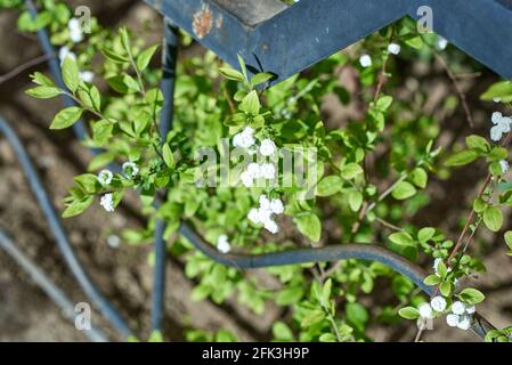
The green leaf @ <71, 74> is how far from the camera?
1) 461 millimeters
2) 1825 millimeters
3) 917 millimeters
3)
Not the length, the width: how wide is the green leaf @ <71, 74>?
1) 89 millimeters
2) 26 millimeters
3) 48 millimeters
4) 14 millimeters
4)
